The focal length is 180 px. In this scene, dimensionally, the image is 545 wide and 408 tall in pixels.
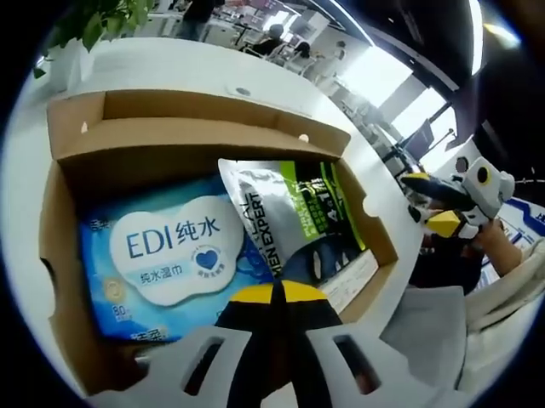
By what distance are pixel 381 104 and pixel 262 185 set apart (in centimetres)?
520.1

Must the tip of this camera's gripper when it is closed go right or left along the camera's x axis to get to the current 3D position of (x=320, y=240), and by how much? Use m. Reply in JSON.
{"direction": "right", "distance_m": 0.040}

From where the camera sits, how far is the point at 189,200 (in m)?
0.128

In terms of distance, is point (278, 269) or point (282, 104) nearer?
point (278, 269)

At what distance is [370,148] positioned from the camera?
2.503 feet

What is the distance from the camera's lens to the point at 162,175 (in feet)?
0.368

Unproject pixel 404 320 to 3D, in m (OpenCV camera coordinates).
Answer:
(0.251, 0.235, 0.236)

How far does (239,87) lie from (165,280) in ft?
1.514

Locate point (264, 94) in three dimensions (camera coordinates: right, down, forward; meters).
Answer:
(-0.041, -0.306, 0.444)

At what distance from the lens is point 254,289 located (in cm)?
9.8

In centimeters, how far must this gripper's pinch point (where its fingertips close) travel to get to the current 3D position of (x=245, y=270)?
2.3

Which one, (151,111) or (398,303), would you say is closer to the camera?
(151,111)

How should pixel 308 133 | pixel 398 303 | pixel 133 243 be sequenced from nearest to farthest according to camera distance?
pixel 133 243 → pixel 308 133 → pixel 398 303

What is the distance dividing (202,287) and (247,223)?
0.058 meters

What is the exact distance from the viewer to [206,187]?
13.8 cm

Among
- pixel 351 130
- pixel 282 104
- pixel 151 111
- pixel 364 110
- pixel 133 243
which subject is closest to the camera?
pixel 133 243

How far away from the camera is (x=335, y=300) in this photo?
12.8 centimetres

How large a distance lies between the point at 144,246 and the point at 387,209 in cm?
55.1

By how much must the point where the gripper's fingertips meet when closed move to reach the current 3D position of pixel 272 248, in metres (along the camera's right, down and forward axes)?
(-0.002, -0.018, 0.001)

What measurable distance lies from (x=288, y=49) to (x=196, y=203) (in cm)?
359.9

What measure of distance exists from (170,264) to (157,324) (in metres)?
0.048

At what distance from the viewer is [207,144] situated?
0.113m

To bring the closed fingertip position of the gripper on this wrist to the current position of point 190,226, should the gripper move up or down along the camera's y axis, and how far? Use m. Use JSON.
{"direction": "up", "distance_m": 0.033}

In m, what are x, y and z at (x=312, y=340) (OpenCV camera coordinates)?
(0.012, 0.051, 0.052)

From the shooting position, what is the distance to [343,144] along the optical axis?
226mm

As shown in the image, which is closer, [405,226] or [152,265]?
[152,265]

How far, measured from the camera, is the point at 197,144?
109mm
